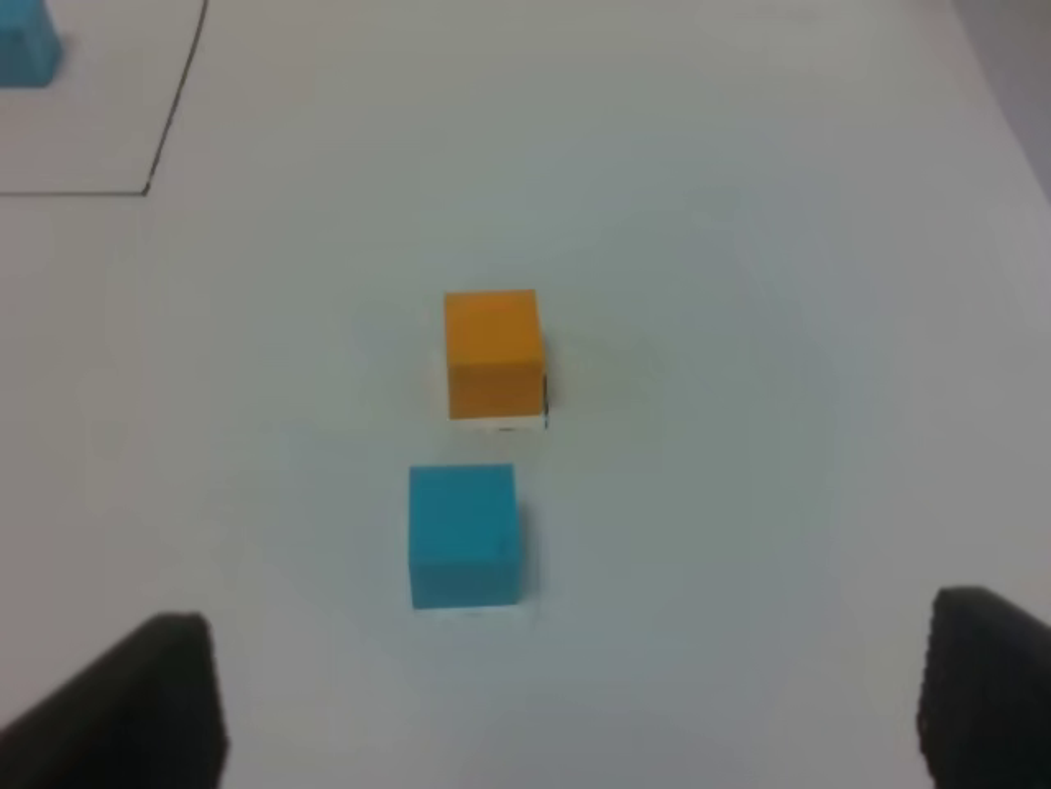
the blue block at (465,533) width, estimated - 1.6 in
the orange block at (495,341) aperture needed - 1.6 in
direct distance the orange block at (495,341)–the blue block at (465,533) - 3.6 in
